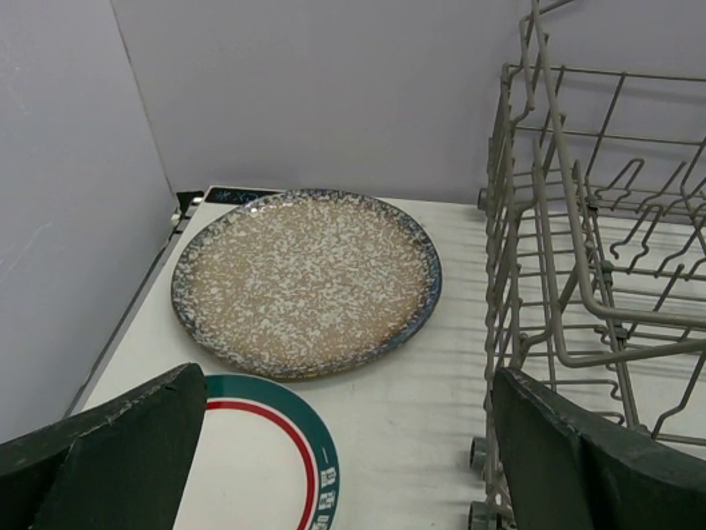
Lining my fingers up with the speckled plate at x=308, y=283 takes a sideways move of 5 centimeters left.
The along-axis distance from the fingertips to the speckled plate at x=308, y=283 works out to 29 centimeters.
